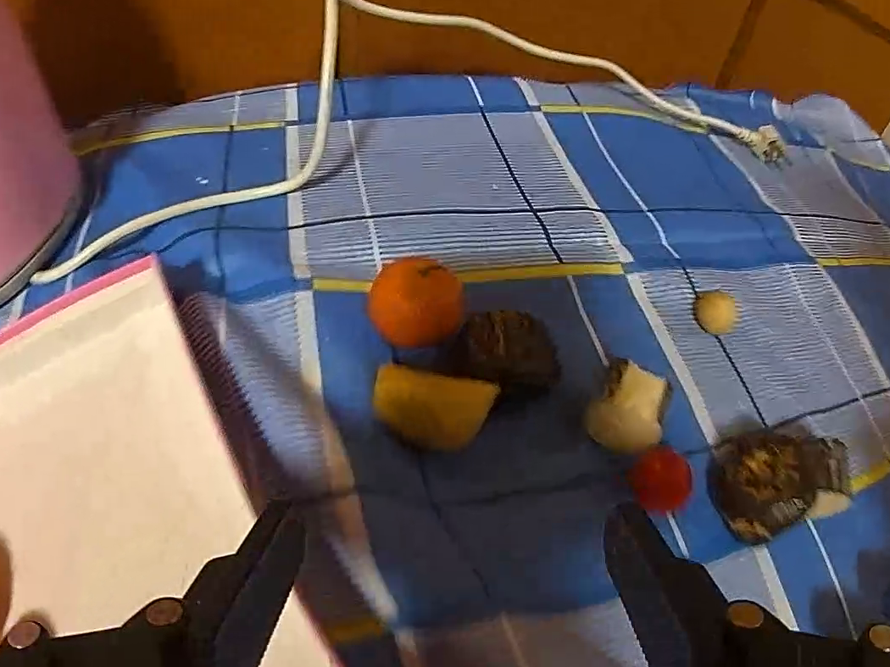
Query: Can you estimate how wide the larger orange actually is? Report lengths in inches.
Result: 1.6 inches.
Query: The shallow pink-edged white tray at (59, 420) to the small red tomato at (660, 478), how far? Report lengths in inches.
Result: 9.9 inches.
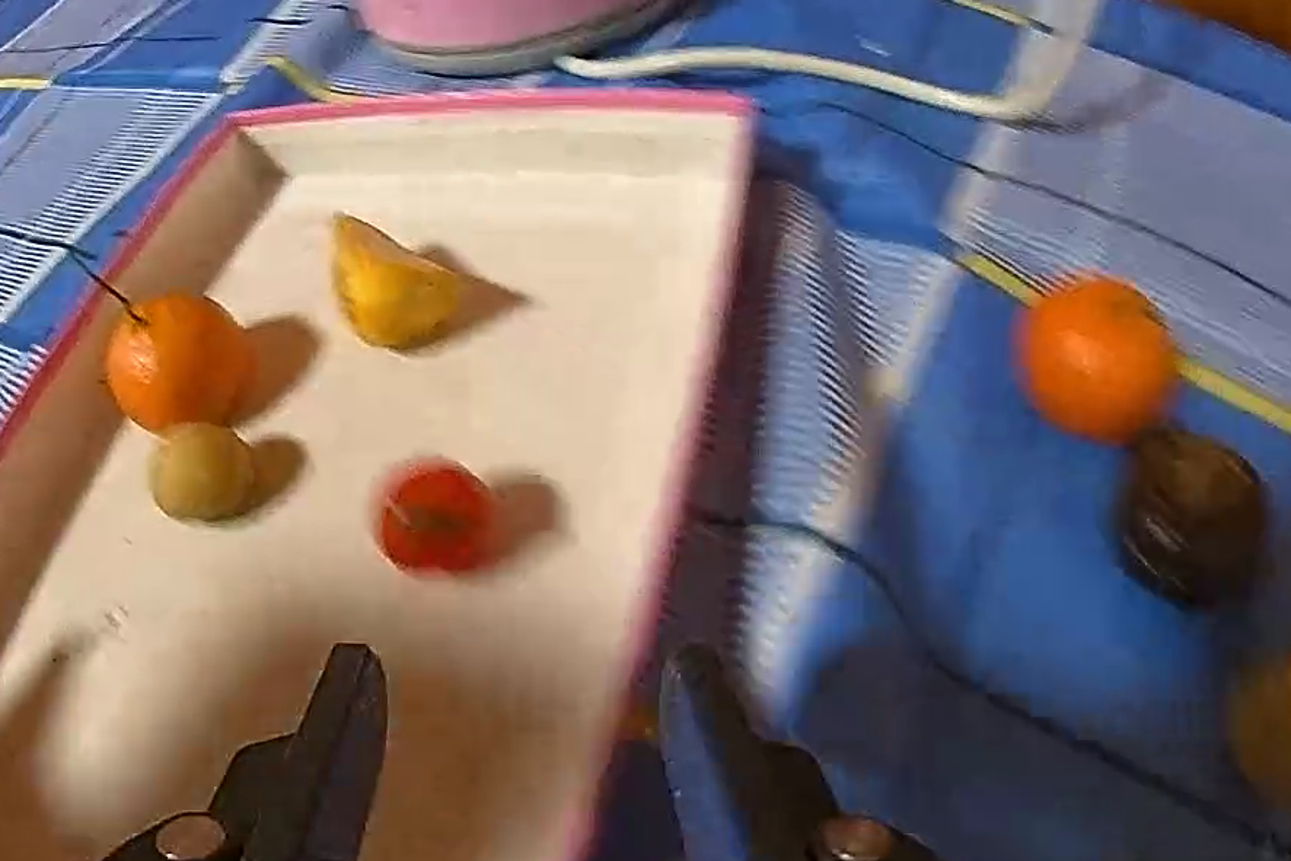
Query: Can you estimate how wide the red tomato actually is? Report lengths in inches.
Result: 1.0 inches.
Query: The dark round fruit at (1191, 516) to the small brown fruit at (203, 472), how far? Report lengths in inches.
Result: 9.0 inches.
